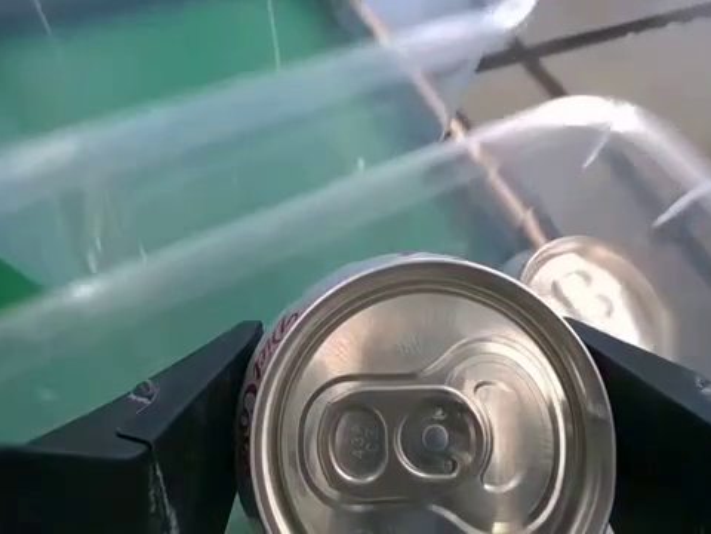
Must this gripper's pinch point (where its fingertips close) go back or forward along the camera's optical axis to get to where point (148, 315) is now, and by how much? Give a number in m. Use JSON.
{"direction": "forward", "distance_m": 0.172}

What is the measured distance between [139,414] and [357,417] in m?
0.03

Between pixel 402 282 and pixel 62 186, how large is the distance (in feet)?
1.02

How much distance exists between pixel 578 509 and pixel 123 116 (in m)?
0.38

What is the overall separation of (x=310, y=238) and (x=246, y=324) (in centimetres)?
21.5

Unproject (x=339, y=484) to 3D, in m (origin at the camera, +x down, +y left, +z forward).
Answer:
(0.036, 0.003, 0.080)

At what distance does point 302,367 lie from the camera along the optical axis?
8.3 cm

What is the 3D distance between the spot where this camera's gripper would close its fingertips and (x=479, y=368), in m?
0.03

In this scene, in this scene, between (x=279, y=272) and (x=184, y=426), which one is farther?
(x=279, y=272)

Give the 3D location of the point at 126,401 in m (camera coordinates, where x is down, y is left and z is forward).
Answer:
(0.019, 0.033, 0.070)

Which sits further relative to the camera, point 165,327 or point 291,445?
point 165,327

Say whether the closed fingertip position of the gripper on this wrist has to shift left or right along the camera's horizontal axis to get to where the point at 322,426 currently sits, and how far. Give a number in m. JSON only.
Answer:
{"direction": "left", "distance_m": 0.020}

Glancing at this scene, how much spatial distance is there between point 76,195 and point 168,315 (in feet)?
0.36

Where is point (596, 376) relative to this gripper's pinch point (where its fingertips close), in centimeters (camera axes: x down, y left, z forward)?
(0.0, -2.7, -2.7)

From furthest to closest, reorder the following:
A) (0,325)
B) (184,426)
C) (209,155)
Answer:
1. (209,155)
2. (0,325)
3. (184,426)

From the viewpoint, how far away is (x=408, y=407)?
0.08m

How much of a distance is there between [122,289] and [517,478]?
0.27 m

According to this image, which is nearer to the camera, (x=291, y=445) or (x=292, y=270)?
(x=291, y=445)

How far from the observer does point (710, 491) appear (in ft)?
0.20

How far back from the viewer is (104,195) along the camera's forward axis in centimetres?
31.7

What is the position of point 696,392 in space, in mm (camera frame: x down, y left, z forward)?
(18, -50, 68)

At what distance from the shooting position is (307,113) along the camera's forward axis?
37.2 cm

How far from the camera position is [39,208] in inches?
12.26

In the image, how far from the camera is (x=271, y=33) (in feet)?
1.36

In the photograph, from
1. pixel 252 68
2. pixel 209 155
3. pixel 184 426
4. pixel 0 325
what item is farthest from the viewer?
pixel 252 68

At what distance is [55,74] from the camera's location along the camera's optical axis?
1.219ft

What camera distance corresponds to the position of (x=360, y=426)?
0.08 m
